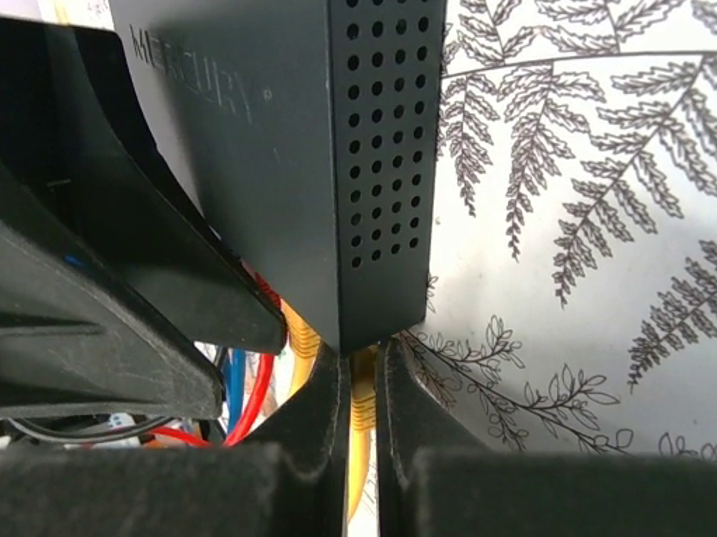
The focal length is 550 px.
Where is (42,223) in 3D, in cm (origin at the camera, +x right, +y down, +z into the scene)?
(-7.6, -1.1, 13.3)

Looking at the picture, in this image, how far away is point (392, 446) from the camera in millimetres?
76

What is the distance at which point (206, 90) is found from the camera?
0.149 meters

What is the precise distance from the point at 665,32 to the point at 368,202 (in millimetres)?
58

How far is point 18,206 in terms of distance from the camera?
0.131 m

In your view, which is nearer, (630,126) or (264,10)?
(630,126)

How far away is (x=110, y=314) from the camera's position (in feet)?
0.450

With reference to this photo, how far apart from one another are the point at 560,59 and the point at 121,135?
0.456ft

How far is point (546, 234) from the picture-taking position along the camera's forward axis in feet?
0.316

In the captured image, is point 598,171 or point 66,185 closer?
point 598,171

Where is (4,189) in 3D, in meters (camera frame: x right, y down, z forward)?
(-0.083, -0.018, 0.131)

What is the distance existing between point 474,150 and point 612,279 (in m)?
0.035

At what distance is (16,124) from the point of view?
0.162 meters

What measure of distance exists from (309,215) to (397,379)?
0.039 meters

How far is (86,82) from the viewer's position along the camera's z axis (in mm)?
170

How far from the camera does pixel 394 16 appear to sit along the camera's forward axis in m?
0.096

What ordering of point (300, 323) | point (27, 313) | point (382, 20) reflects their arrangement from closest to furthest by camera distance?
point (382, 20), point (27, 313), point (300, 323)

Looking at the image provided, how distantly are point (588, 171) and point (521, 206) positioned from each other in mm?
16

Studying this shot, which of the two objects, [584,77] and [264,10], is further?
[264,10]

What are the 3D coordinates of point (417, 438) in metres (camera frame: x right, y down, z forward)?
(0.009, 0.025, 0.080)

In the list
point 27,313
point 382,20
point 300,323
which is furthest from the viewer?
point 300,323

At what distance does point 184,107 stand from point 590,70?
128mm

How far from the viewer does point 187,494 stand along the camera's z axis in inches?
1.26
